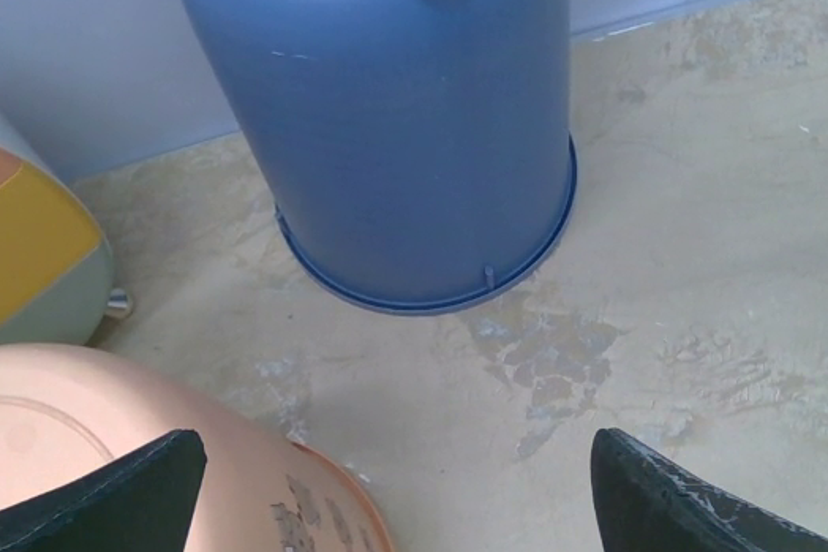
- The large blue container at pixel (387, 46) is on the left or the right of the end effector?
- Left
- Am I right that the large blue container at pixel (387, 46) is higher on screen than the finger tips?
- Yes
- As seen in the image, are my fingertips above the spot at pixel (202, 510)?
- Yes
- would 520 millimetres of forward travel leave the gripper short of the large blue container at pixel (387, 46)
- No
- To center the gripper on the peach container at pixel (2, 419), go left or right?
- Left
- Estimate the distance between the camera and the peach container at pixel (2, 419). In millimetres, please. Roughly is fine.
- 244 millimetres
